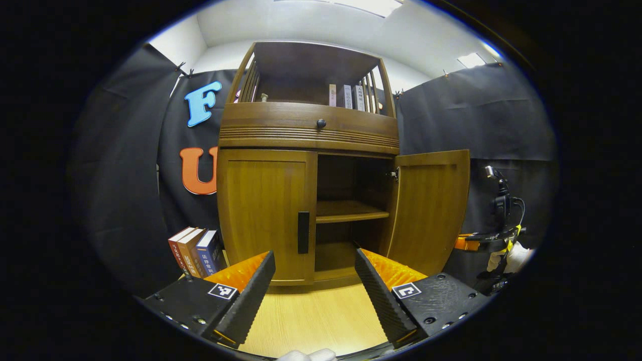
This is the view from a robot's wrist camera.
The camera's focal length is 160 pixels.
### Checking: how far is the wooden shoe cabinet at (308, 130) from my camera right now? Give it in inches. No need to be exact. Digits only.
16

### Estimate the camera's range to the black handle at (303, 232). Give it in inches. No need to be exact. Digits only.
17

### How much distance separates the camera from the shelf at (348, 210)? Give it in inches. No need to be exact. Digits only.
22

### Give me the direct distance from the shelf at (348, 210) to the spot at pixel (407, 148). Give it in inches. No need to be exact. Digits only.
34

### Compute the depth of the spot at pixel (407, 148) in camera coordinates. Give it in inches. No need to be exact. Digits only.
42

### Quick sanity check: the spot at pixel (401, 163) more than 12 inches out from the camera?
yes

